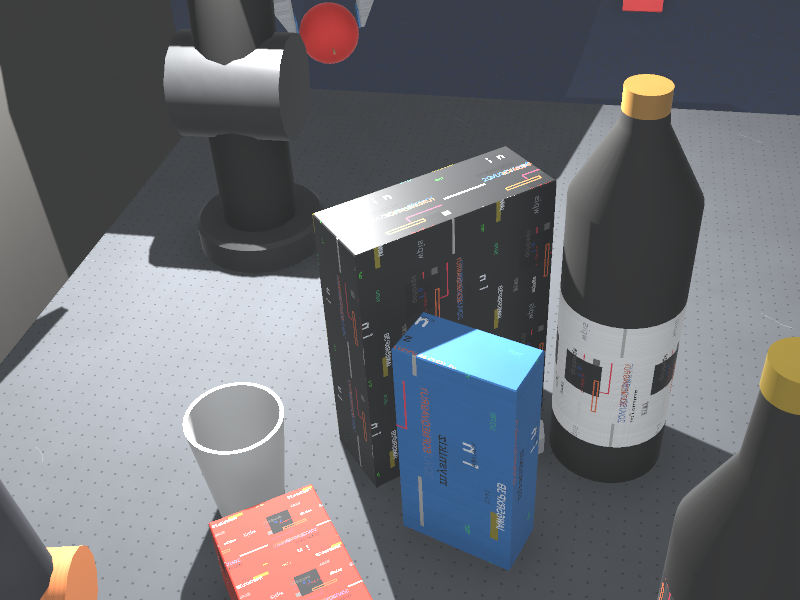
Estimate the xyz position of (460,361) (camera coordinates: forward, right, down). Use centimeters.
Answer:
(58.9, 3.7, 3.8)

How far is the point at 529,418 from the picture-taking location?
0.607 meters

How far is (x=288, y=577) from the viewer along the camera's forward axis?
0.601 m

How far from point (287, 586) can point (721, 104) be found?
2.470 m

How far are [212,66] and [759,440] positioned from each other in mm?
618

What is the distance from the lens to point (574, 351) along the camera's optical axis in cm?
67.4

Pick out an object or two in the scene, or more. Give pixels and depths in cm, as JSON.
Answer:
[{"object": "bottle", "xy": [624, 290], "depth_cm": 61.9}, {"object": "box", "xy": [468, 436], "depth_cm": 61.2}]

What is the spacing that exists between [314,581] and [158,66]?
0.868 m

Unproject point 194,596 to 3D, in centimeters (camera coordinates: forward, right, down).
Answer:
(67.0, -14.5, 20.9)

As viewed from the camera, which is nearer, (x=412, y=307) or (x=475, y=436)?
(x=475, y=436)

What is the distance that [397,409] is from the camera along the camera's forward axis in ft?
2.079

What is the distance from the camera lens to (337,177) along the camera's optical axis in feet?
3.650

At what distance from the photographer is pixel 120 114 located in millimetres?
1178

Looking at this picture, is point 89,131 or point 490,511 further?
point 89,131

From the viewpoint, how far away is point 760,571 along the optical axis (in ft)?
1.416

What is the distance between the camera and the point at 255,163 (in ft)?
3.015

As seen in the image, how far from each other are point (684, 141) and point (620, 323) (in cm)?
57.9
